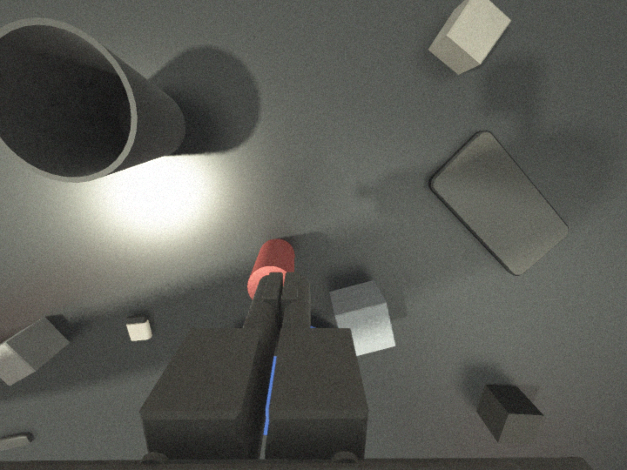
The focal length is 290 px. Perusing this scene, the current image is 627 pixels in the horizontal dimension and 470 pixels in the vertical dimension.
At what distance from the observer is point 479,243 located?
11.69 inches

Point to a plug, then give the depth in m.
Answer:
[138,327], 0.294 m

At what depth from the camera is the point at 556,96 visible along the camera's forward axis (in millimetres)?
261

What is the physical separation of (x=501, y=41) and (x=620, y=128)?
5.71 inches

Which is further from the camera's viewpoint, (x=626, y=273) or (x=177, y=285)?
(x=626, y=273)

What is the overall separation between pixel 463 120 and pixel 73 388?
0.485m

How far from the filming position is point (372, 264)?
0.297 metres

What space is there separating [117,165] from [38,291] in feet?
0.736

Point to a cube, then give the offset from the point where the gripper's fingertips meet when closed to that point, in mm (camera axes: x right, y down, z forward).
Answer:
(509,414), offset (220, 163, 180)

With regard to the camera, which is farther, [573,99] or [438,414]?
[438,414]

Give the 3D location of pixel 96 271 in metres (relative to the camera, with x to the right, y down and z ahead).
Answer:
(-0.211, 0.035, 0.284)

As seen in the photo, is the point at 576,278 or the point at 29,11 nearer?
the point at 29,11

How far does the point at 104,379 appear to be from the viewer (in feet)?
1.044

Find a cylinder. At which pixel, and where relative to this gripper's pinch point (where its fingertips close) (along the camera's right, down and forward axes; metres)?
[273,261], offset (-0.019, -0.007, 0.096)

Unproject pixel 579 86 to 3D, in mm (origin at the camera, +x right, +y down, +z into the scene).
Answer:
(237, -132, 260)

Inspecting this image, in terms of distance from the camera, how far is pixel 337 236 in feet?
0.941

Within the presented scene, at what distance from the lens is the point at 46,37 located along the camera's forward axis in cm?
15.3

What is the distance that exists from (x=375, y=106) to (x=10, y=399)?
488 millimetres

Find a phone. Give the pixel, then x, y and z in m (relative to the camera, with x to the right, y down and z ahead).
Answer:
(498, 203), at (0.176, -0.030, 0.278)

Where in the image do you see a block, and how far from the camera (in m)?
[364,317], 0.260 m

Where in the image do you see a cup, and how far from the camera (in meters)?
[78, 104], 0.204 meters

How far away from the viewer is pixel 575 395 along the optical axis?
14.17 inches

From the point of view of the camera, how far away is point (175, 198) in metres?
0.269
